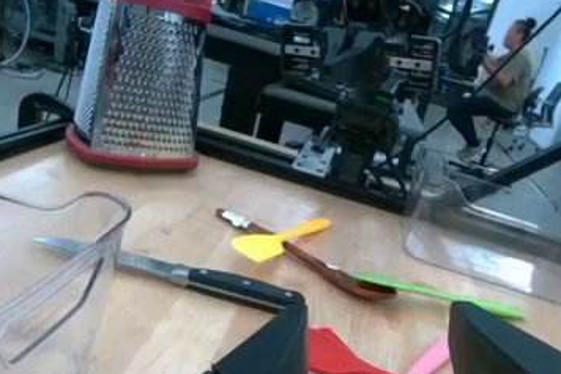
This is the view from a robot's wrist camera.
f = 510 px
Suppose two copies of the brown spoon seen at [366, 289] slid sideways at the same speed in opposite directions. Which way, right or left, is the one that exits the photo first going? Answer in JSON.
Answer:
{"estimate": "right"}
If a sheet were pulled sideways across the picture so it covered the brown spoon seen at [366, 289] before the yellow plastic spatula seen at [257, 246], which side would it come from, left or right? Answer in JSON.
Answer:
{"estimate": "right"}
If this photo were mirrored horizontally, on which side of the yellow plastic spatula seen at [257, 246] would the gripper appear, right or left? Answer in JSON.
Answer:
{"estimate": "left"}
